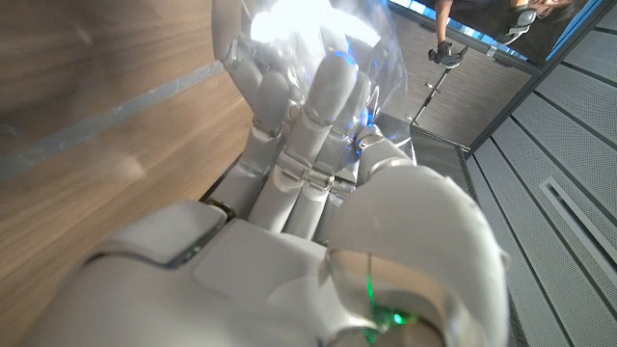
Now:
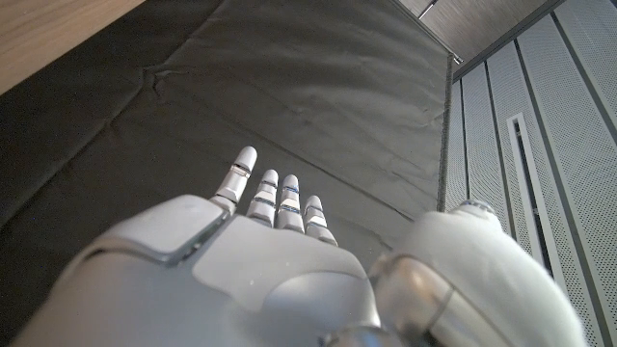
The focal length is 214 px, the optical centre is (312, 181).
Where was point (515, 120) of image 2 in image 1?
[548, 185]
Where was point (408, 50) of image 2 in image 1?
[418, 153]
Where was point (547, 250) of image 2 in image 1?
out of view
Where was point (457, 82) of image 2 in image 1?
[470, 158]
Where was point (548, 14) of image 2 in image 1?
[531, 93]
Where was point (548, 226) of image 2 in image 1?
out of view
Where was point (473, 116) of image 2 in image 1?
[501, 186]
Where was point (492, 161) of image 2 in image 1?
[544, 230]
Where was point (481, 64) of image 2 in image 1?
[488, 139]
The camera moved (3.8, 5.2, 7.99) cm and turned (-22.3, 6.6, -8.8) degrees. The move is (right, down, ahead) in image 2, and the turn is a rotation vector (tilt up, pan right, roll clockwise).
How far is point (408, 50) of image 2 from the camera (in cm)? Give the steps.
In image 1: (418, 153)
Lens distortion: small, but non-square pixels can throw off triangulation
Depth ≈ 83.5 cm
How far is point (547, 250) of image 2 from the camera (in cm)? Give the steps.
In image 1: out of view, so can't triangulate
Depth ≈ 100.3 cm
